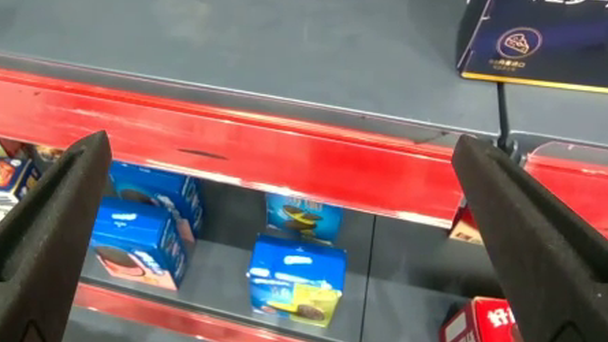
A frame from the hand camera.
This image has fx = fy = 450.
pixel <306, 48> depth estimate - 24.2 cm
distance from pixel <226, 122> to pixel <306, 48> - 6.2 cm
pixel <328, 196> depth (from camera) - 23.7 cm
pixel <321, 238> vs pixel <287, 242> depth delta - 12.3 cm
